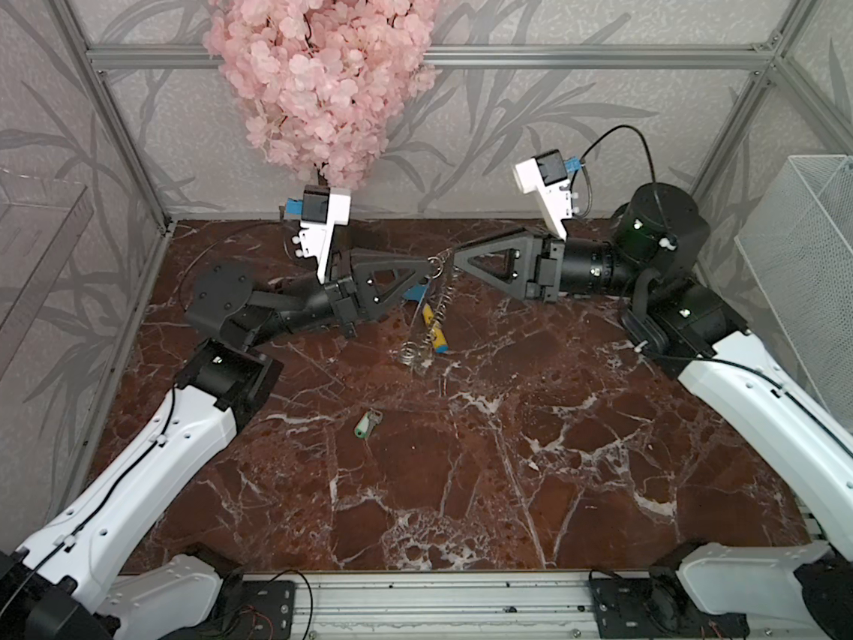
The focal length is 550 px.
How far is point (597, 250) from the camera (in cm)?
55.0
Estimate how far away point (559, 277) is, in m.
0.526
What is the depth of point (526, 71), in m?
1.015
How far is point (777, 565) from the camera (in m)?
0.519
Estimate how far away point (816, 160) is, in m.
0.793
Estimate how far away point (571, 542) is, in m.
0.814
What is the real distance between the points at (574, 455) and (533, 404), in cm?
10.5
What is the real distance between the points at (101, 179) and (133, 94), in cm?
17.3
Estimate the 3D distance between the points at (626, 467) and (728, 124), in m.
0.688
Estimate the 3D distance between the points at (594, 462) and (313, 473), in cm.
44.9
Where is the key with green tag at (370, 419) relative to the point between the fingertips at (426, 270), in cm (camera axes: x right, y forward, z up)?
-7.8, 35.5, -25.5
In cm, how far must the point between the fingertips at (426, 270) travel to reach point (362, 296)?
7.2
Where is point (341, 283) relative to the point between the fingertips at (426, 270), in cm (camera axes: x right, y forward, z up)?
-8.3, -5.1, -1.2
